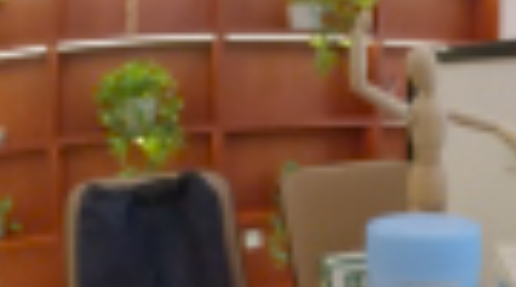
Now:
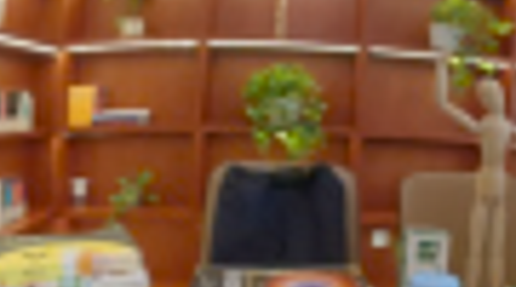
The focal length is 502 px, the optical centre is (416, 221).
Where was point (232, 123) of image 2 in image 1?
[87, 133]
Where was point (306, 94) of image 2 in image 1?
[162, 92]
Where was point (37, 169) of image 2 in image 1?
out of view
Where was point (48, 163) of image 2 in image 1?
out of view
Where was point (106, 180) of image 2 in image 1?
out of view
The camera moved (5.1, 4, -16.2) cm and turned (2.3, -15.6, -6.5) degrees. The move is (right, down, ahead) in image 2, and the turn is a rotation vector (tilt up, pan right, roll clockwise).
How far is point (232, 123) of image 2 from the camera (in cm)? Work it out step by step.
In image 1: (87, 133)
Lens distortion: too large to triangulate
Depth by eye ~ 244.3 cm
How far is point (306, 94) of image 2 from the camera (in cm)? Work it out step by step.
In image 1: (162, 92)
Lens distortion: too large to triangulate
Depth by eye ~ 230.8 cm
